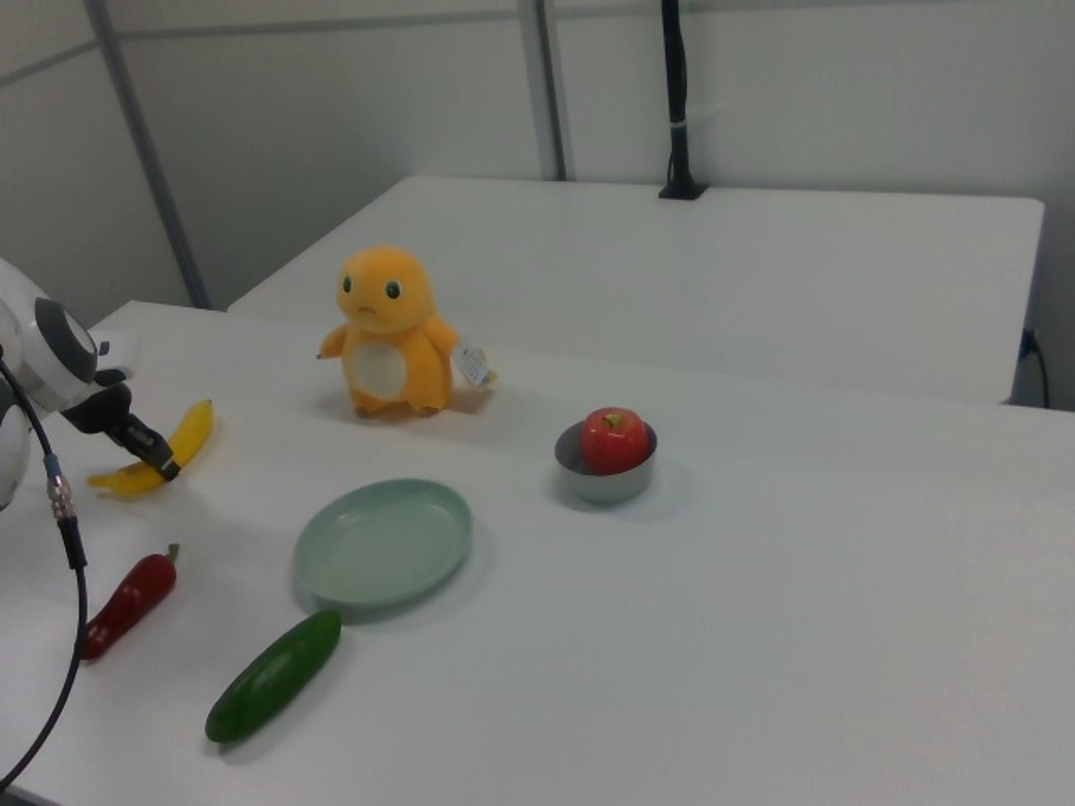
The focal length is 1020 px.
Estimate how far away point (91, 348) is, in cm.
106.9
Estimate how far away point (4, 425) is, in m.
0.663
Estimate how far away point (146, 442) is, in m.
1.207
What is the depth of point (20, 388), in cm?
100.5
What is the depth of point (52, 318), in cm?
103.2
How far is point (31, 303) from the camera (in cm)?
105.0
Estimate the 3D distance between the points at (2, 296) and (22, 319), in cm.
3.8
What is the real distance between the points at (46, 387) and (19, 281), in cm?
13.1
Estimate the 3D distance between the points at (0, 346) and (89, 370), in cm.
26.9
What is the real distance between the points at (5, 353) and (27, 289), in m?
0.303
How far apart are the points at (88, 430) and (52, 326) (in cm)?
20.4
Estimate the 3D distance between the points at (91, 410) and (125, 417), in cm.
4.2
